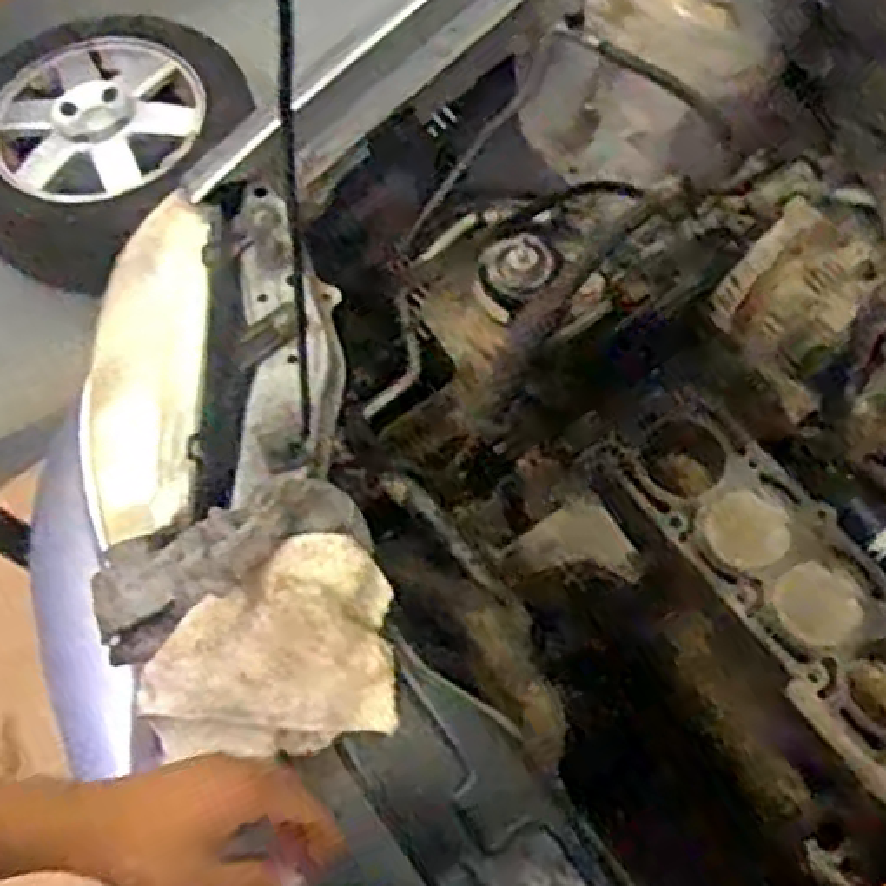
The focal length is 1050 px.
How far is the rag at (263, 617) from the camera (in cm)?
79.0
